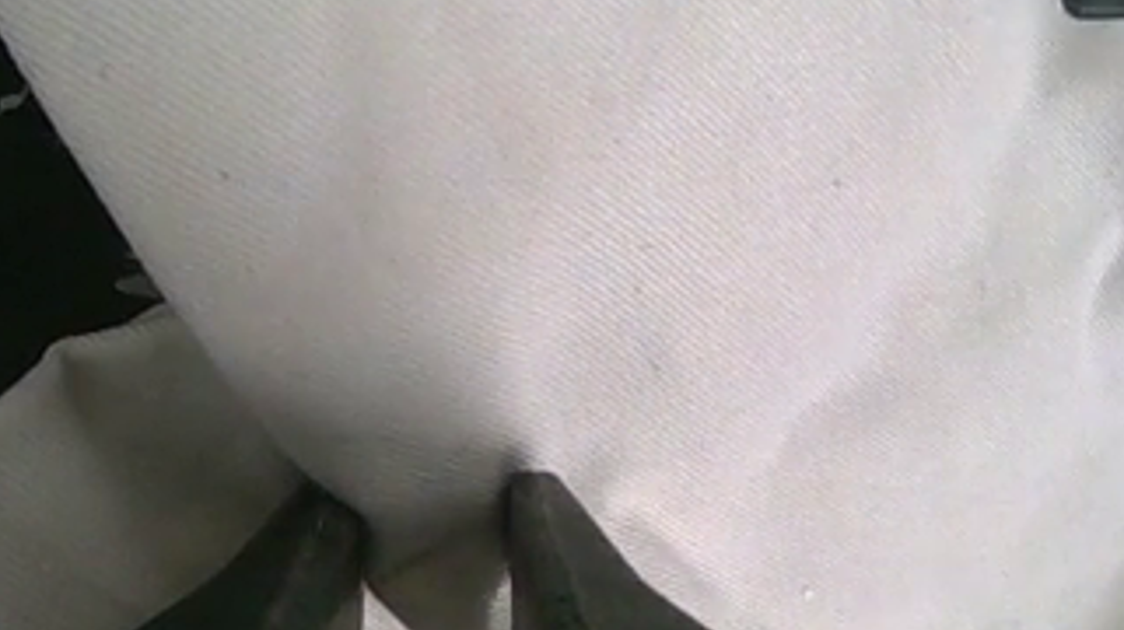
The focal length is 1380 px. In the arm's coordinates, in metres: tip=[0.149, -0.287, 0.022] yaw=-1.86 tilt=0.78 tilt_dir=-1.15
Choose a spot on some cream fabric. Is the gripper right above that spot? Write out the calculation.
Cream fabric: at (611, 106)
Where the gripper would land: (432, 499)
Offset right in the picture: about 0.014 m
Offset up in the picture: about 0.044 m
Picture right, in the arm's axes = (cos(yaw), sin(yaw)) = (cos(-1.86), sin(-1.86)) = (-0.285, -0.958)
Picture up, in the arm's axes = (-sin(yaw), cos(yaw)) = (0.958, -0.285)
Move = offset right * picture right + offset up * picture up = 0.014 * (-0.285, -0.958) + 0.044 * (0.958, -0.285) = (0.038, -0.026) m
Goal = tip + move = (0.149, -0.287) + (0.038, -0.026) = (0.187, -0.313) m
Distance to move = sqrt(0.038^2 + (-0.026)^2) = 0.046 m
Lined up (within 0.02 m)? 0.046 >= 0.02, so no
